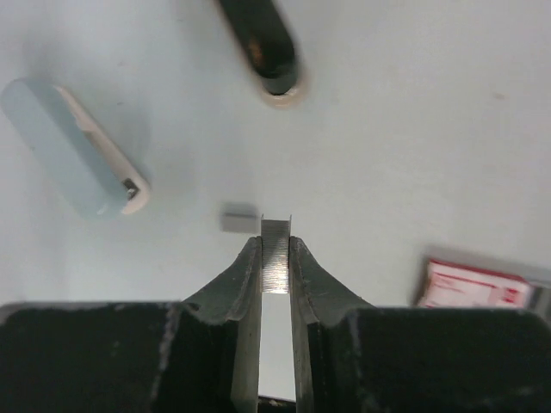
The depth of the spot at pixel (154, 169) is 9.6 inches.
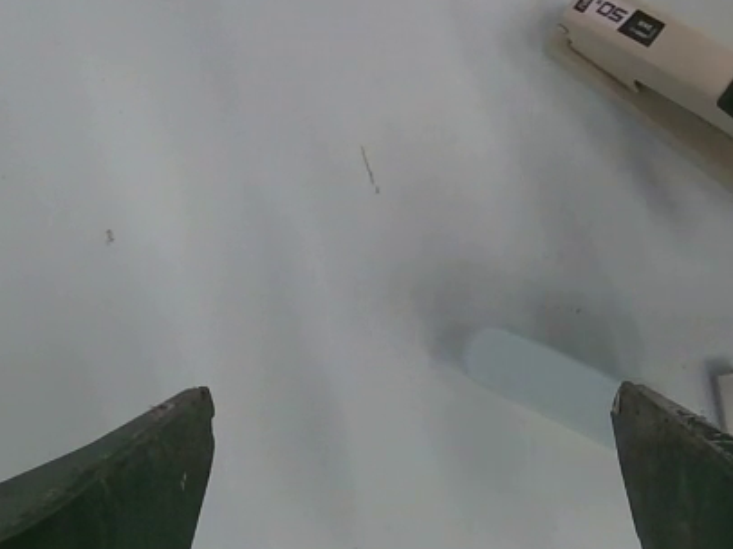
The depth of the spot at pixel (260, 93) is 14.5 inches.
